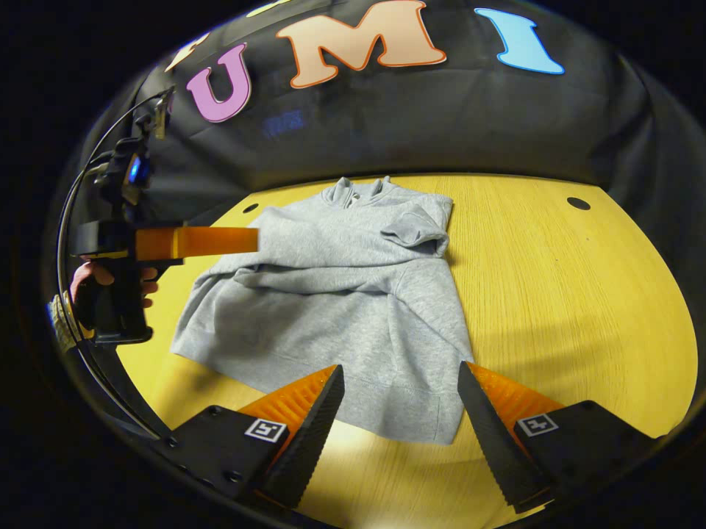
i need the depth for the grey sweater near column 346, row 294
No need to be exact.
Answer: roughly 28 cm
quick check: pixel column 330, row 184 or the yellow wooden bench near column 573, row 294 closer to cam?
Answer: the yellow wooden bench near column 573, row 294
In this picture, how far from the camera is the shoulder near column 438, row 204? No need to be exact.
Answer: roughly 36 cm
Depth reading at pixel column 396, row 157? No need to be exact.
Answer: roughly 53 cm
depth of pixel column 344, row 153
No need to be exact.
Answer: roughly 56 cm
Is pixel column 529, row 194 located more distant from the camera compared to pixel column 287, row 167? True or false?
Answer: false
